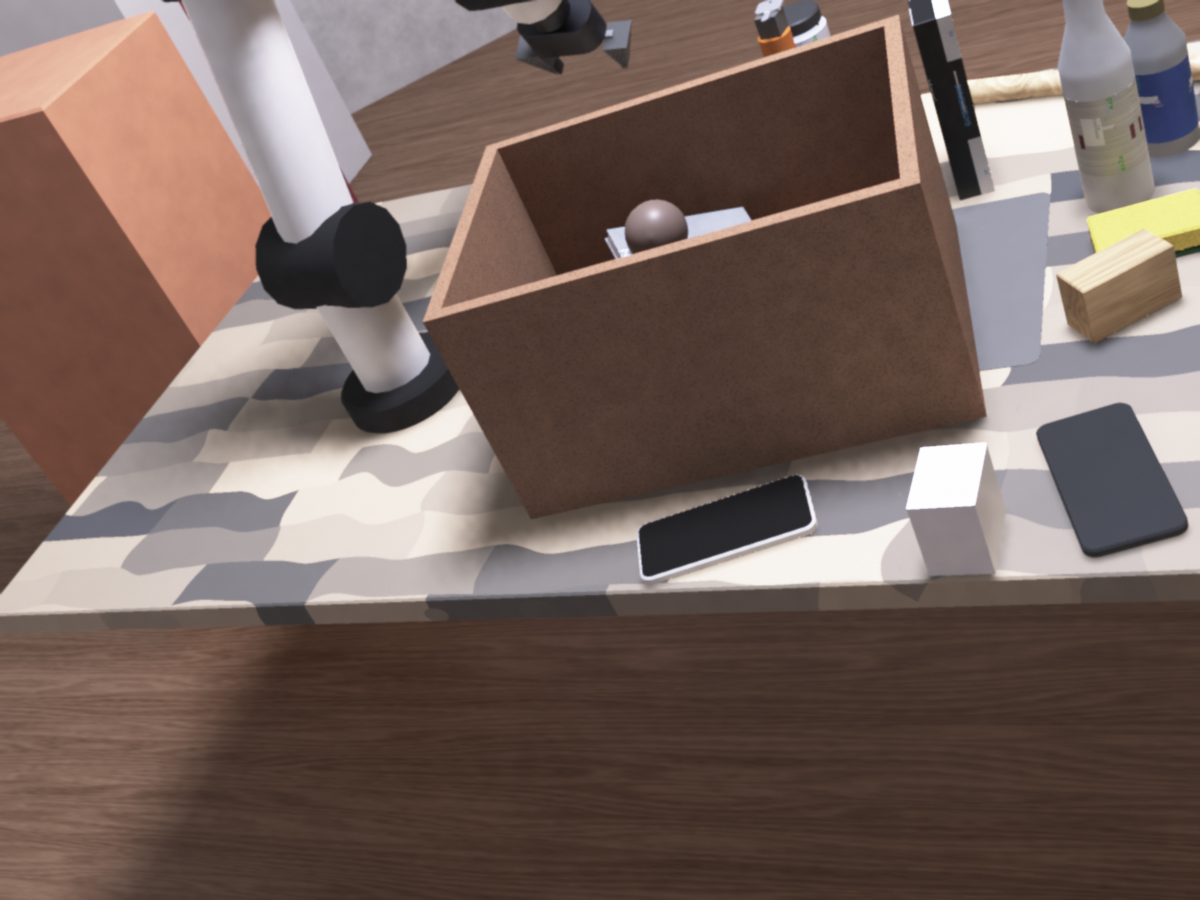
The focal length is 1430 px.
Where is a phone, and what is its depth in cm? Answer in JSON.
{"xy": [725, 529], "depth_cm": 114.5}
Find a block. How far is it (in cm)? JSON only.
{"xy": [957, 510], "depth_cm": 98.2}
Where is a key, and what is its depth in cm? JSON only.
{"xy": [768, 9], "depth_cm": 144.8}
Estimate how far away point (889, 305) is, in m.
1.087
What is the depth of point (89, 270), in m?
1.959
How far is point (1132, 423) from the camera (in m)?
1.062
